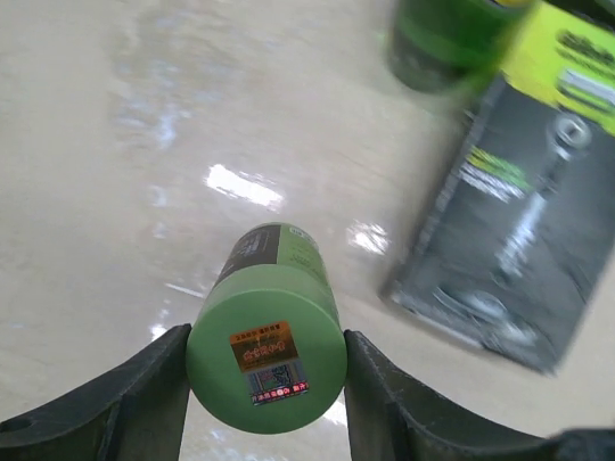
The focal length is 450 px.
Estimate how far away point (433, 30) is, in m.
0.22
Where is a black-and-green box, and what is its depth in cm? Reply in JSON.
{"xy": [503, 264], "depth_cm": 23.9}
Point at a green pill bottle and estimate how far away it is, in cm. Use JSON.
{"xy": [265, 350], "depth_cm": 13.1}
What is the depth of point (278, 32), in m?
0.29
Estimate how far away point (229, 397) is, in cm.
13.6
